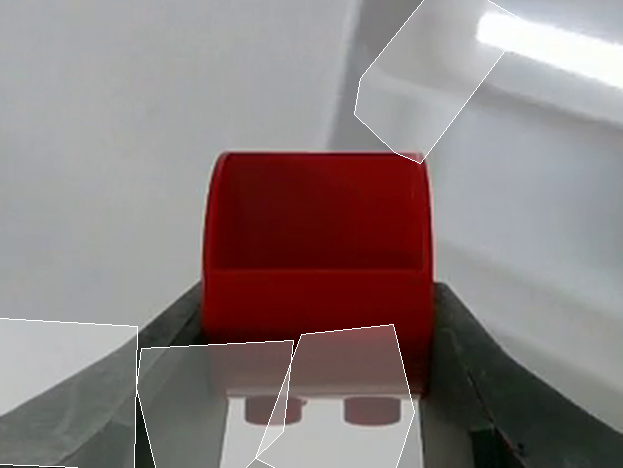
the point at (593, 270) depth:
255 mm.
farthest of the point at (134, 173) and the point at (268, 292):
The point at (134, 173).
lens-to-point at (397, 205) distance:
132 mm.
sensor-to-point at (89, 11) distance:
402 mm.
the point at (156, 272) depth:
395 mm.
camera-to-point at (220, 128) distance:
355 mm.
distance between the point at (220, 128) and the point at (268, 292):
239 mm.
